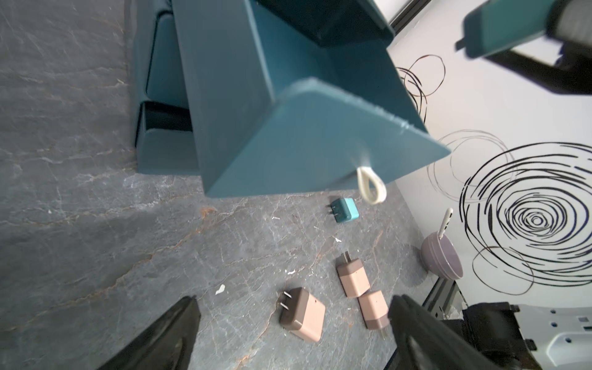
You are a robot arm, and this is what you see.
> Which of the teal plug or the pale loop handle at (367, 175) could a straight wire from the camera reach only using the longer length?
The teal plug
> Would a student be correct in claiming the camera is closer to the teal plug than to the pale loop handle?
No
